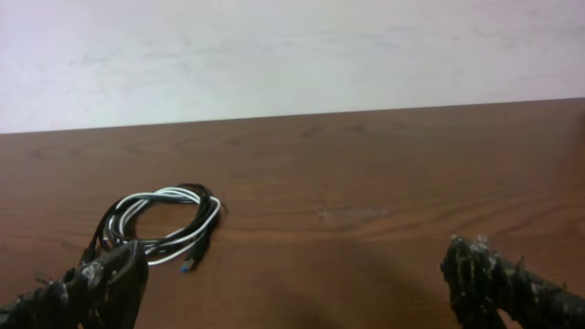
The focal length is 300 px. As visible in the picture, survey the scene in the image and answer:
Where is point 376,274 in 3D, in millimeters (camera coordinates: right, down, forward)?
(82, 106, 281)

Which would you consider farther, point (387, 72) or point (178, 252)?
point (387, 72)

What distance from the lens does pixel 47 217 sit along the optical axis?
1.295 feet

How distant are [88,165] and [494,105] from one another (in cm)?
75.8

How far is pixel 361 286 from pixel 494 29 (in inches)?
20.46

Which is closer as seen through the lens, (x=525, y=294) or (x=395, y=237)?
(x=525, y=294)

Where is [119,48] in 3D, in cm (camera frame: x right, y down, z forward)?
(-32.5, -21.8, 56.1)

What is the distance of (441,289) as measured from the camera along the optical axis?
0.262 meters

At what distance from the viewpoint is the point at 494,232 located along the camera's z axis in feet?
1.016

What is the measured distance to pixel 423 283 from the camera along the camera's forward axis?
0.268 meters

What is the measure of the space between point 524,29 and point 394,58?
224mm

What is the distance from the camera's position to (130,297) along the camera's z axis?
85mm

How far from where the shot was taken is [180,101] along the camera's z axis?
2.001 ft

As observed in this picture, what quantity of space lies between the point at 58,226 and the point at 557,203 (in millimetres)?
607

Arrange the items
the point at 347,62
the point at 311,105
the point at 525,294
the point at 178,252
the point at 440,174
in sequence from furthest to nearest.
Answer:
the point at 311,105
the point at 347,62
the point at 440,174
the point at 178,252
the point at 525,294

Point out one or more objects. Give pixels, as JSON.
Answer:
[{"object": "cables", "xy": [162, 224]}]

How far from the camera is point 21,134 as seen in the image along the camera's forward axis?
651 millimetres

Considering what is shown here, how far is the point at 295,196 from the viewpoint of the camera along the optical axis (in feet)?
1.282
